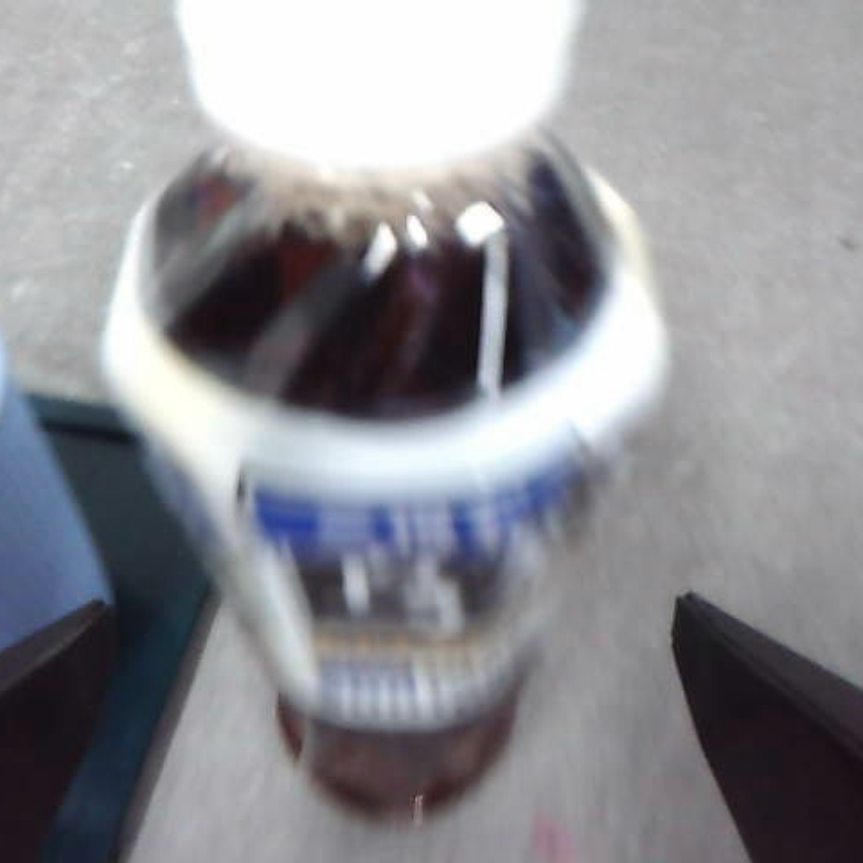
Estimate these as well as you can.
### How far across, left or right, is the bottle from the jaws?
Around 0.002 m left.

